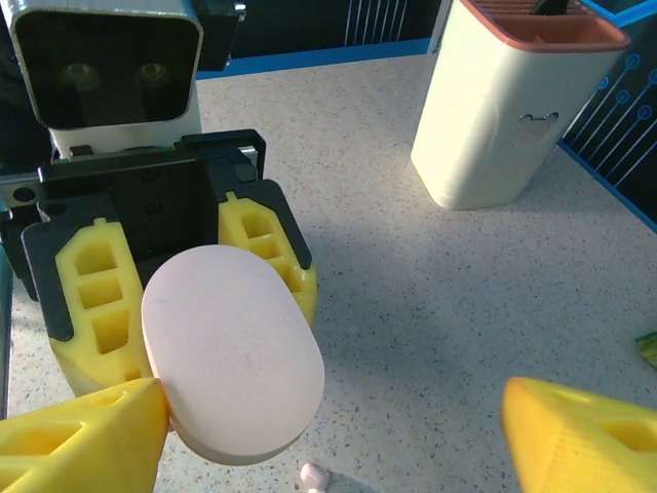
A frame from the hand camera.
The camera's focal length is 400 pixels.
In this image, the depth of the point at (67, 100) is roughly 106 mm.
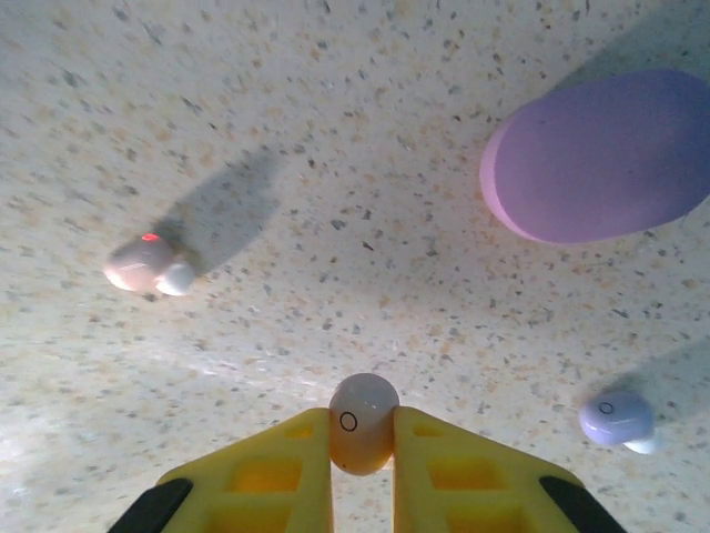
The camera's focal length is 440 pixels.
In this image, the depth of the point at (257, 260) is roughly 146 mm.
